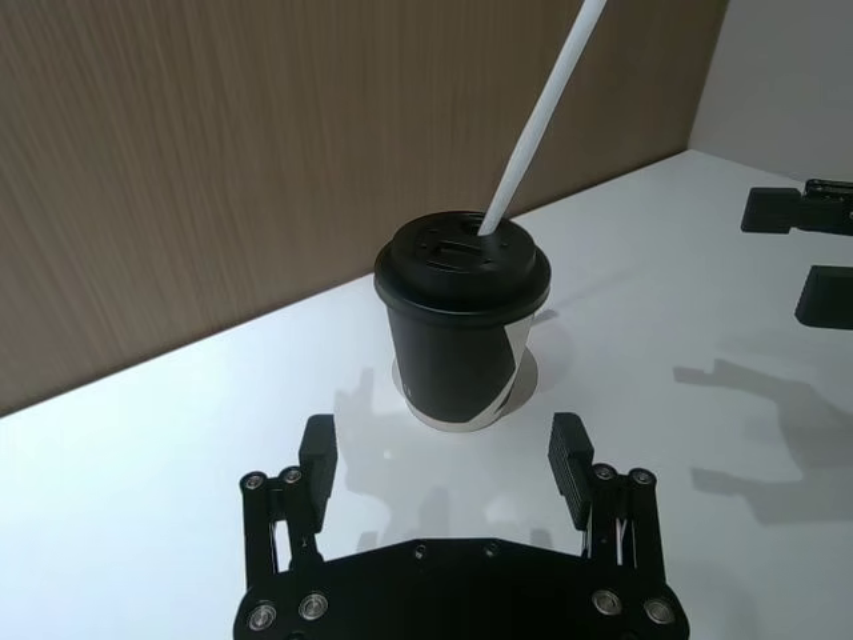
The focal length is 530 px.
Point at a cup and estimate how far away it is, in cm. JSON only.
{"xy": [463, 292], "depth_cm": 24.3}
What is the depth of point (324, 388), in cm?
33.7
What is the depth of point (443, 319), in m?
0.243
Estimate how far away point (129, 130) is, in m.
0.285
